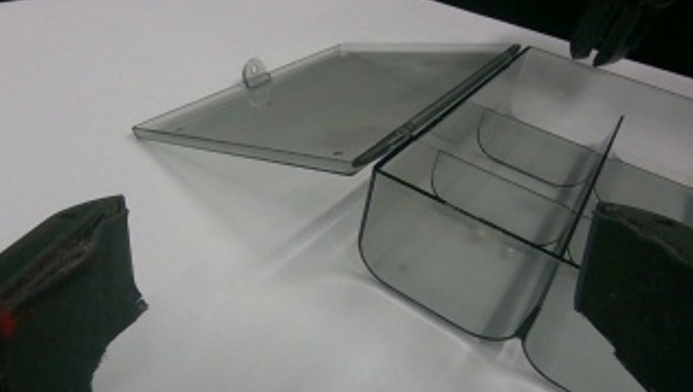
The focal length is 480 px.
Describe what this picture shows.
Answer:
A see-through plastic box with divided compartments and an open lid sits on a white surface, with dark gripper fingers at the lower left and right edges.
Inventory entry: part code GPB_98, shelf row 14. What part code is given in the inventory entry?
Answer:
The part code is GPB_98.
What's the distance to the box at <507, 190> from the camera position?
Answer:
23.5 cm.
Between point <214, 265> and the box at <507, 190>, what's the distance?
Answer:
14.4 cm.
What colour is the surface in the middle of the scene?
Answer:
The surface is white.
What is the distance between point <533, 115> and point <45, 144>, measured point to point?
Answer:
26.5 cm.
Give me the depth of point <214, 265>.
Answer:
16.6 cm.
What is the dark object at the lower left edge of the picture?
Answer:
It is one of the gripper's fingers.
